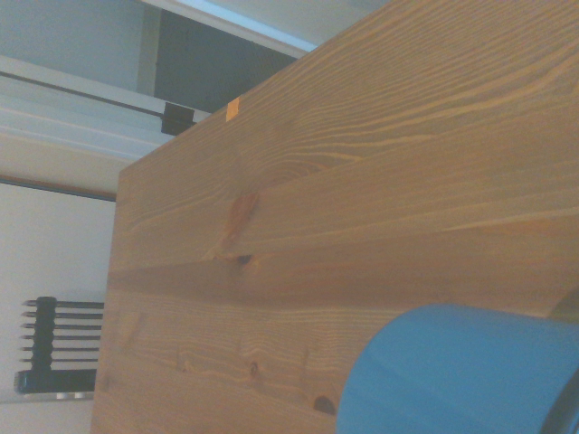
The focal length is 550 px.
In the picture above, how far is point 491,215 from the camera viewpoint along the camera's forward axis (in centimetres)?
22.7

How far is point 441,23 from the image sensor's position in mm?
269

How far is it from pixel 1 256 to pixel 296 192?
82.81 inches

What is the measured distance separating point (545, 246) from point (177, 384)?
363 millimetres

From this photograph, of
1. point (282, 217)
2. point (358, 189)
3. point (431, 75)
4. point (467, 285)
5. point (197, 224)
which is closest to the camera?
point (467, 285)

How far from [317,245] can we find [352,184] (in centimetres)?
4.4

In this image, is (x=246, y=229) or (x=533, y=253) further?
(x=246, y=229)

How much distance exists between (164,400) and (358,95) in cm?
33.9

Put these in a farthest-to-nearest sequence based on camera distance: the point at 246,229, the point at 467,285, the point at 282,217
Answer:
the point at 246,229 > the point at 282,217 > the point at 467,285

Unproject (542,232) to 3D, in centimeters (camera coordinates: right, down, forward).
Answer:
(9.5, 0.6, 20.7)

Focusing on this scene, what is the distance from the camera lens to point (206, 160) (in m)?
0.495

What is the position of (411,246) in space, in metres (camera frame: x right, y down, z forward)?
(0.058, 0.014, 0.263)

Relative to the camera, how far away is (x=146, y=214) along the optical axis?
624mm

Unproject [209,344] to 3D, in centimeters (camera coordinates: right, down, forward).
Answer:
(-6.4, 10.1, 43.7)

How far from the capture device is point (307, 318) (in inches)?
12.80

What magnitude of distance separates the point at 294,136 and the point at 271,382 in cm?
16.2

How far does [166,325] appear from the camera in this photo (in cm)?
52.5

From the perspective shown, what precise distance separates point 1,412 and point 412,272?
7.425ft

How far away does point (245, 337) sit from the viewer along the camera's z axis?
0.385 metres

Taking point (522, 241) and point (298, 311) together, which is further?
point (298, 311)

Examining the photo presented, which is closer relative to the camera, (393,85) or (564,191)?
(564,191)

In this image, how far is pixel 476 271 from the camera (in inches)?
9.03

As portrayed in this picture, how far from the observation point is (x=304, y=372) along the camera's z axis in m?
0.320
